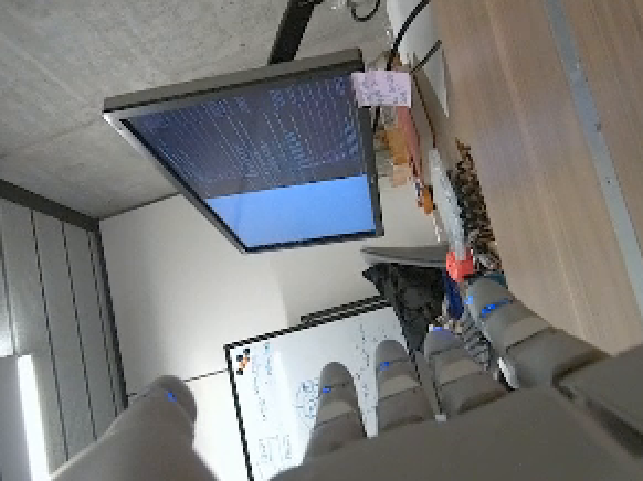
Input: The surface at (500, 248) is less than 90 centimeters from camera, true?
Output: Yes.
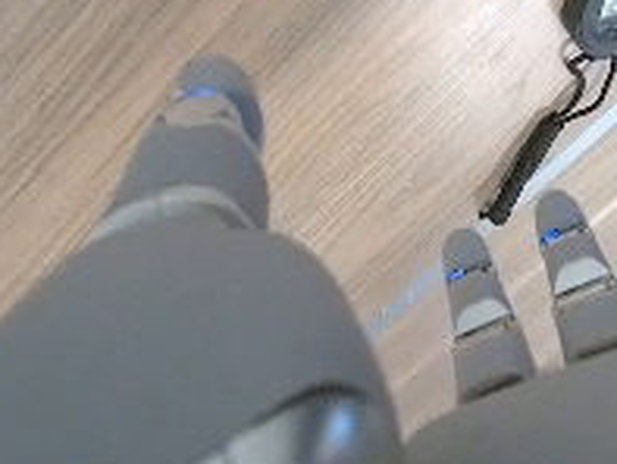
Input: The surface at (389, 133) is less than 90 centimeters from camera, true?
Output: Yes.
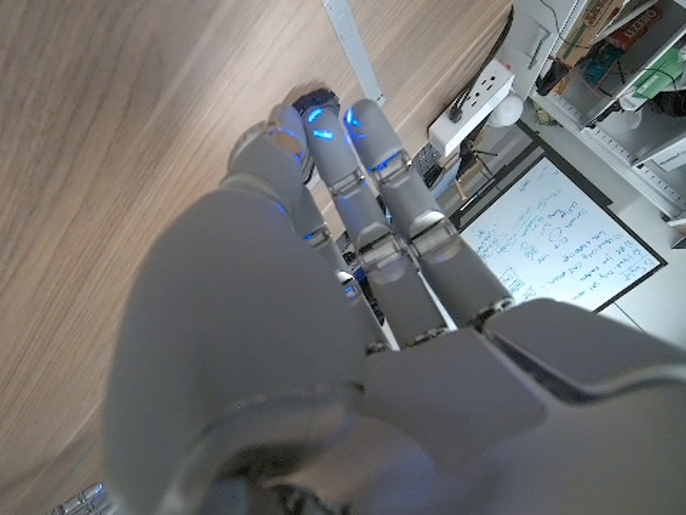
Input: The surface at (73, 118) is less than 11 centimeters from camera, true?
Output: No.
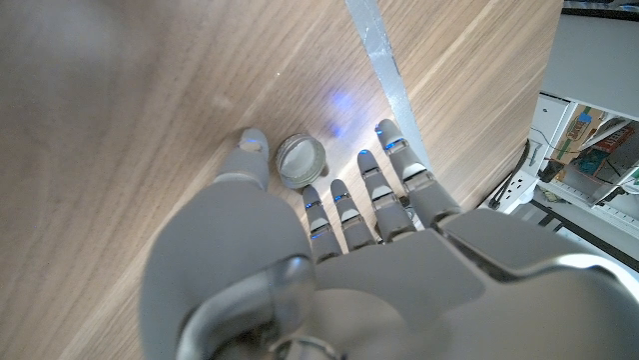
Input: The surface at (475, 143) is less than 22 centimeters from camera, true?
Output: No.
